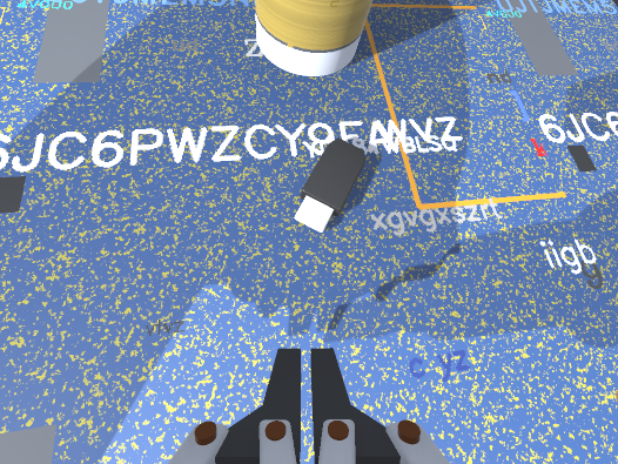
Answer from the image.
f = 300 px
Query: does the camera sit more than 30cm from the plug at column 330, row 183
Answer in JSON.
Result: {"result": false}
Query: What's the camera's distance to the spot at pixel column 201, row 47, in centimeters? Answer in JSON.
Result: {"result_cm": 15.7}
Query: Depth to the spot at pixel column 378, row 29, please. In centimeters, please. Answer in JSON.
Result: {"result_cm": 17.9}
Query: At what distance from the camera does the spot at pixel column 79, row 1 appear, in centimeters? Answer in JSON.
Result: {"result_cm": 15.5}
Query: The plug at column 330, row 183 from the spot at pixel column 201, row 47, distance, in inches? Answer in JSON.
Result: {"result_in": 4.2}
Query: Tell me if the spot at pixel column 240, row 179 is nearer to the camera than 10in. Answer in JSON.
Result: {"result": true}
